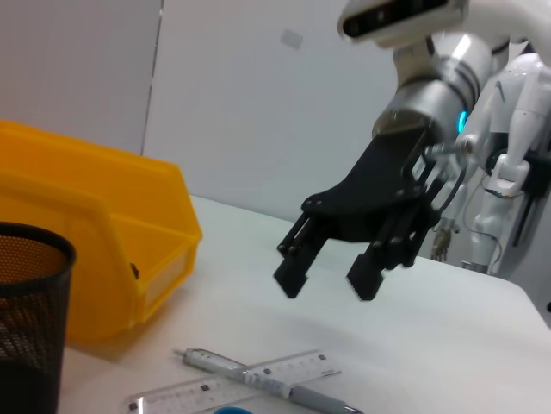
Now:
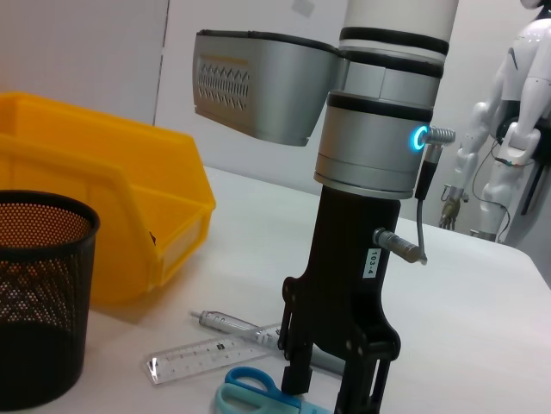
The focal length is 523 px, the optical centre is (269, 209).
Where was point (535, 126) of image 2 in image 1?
[524, 158]
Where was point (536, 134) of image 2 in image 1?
[525, 165]
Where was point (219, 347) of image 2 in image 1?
[203, 388]
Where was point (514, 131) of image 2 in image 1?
[503, 163]
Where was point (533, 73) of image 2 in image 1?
[520, 106]
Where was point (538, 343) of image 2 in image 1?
[536, 380]
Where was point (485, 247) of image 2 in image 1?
[479, 281]
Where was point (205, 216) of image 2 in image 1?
[191, 247]
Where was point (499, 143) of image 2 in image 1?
[489, 175]
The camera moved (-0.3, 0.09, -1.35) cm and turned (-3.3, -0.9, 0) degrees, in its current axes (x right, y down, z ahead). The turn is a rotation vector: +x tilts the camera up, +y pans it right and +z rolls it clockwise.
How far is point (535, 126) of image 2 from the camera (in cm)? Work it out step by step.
Match in image 1: (524, 158)
Lens distortion: small
With the camera's turn undone = (524, 158) rotated by (3.3, 0.9, 0) degrees = (536, 127)
Disparity in x = 536 - 535 = 1 px, too small to triangulate
Depth by eye: about 176.2 cm
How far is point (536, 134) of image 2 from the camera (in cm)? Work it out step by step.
Match in image 1: (525, 165)
Lens distortion: small
With the camera's turn undone = (525, 165) rotated by (3.3, 0.9, 0) degrees = (537, 134)
Disparity in x = 537 - 536 = 1 px, too small to triangulate
Depth by eye: about 169.7 cm
